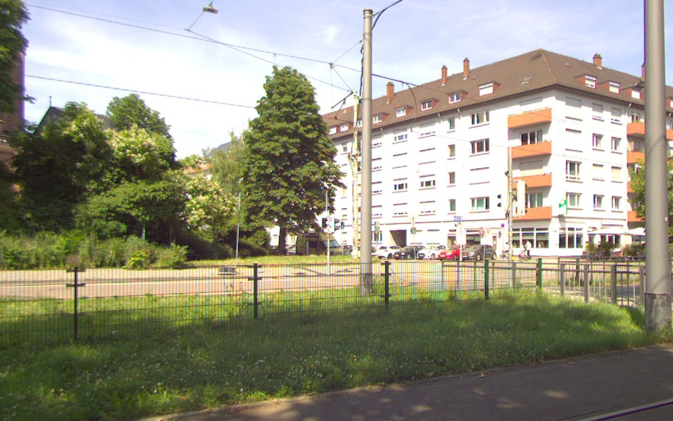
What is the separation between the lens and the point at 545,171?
45209 millimetres

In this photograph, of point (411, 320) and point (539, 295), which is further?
point (539, 295)

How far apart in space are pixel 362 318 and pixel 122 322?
3.95 meters

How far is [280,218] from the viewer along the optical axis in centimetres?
4215

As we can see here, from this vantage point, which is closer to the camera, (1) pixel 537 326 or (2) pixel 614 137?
(1) pixel 537 326

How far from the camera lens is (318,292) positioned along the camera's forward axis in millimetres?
13711

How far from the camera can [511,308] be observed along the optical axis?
937cm

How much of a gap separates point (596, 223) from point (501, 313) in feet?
147

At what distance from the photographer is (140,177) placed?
31.3 meters

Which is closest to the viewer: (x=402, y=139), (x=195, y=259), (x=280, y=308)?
(x=280, y=308)

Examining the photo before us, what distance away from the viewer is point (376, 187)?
66.2 meters

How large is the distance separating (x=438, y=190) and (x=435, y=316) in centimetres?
4760

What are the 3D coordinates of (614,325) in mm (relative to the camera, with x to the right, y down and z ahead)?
(4274, 1693, 7469)

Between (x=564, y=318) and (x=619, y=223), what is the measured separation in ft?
160

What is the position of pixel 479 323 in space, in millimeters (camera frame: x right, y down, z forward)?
(2285, 1732, 7867)

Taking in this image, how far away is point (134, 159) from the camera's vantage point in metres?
30.1

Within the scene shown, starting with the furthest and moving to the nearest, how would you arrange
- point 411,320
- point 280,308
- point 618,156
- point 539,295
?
point 618,156 > point 539,295 > point 280,308 > point 411,320

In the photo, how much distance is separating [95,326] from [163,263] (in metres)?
21.1

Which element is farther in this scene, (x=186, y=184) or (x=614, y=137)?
(x=614, y=137)

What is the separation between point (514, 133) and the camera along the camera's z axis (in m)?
48.5

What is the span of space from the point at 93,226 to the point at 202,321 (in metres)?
25.9

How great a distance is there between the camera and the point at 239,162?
44.7 meters

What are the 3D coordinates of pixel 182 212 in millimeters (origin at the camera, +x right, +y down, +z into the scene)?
(-10978, 119, 36436)
